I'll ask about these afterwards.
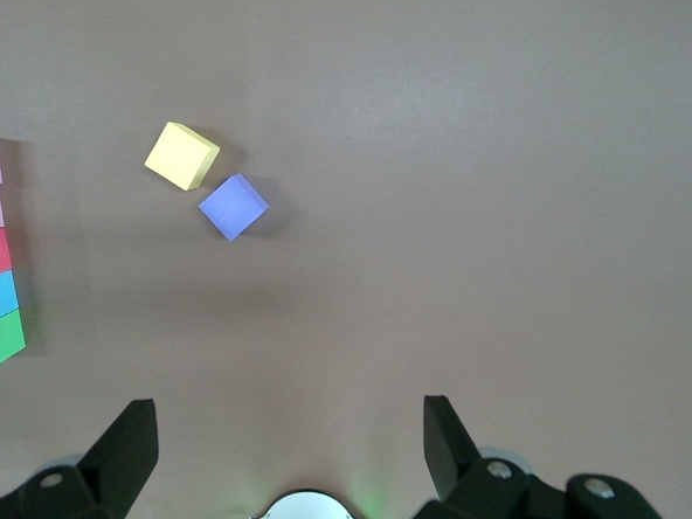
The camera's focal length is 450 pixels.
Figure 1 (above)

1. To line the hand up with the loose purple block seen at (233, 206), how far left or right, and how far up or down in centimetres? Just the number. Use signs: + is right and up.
[-9.5, 5.5]
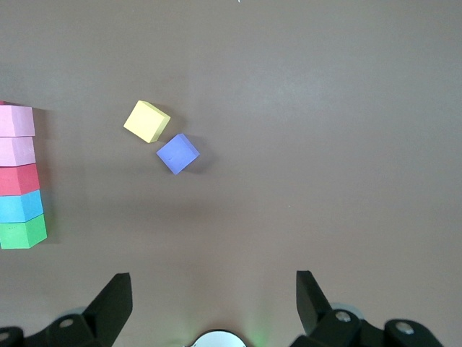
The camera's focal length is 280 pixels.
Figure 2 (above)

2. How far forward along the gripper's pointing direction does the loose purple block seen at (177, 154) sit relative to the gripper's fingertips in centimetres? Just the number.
41.4
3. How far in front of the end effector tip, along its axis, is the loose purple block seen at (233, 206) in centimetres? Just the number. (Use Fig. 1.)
41.4
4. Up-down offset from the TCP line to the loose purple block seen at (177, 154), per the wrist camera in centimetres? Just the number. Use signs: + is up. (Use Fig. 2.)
5.3
